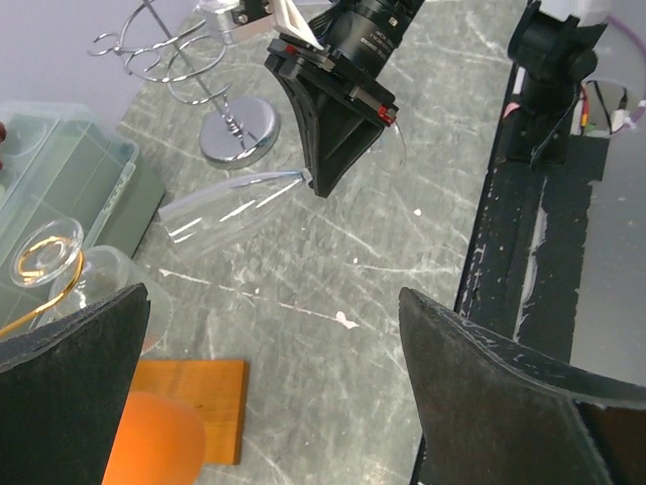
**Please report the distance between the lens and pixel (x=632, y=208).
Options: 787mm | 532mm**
532mm

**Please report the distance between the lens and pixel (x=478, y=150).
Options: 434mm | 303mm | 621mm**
621mm

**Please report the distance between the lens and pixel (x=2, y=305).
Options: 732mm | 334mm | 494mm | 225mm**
494mm

